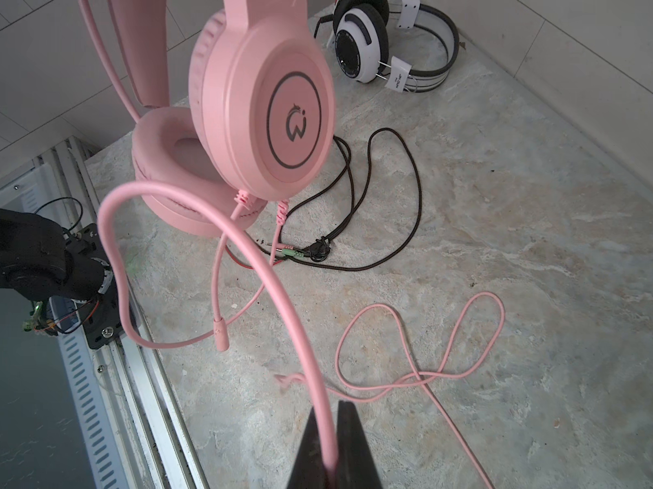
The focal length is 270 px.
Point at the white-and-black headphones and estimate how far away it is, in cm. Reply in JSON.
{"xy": [362, 17], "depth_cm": 42.4}
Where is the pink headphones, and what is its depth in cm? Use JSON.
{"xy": [250, 141], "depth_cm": 15.3}
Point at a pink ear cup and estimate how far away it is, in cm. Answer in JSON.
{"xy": [172, 158], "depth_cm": 19.5}
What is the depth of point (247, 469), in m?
0.355
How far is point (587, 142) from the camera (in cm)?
42.9
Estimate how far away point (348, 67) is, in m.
0.480
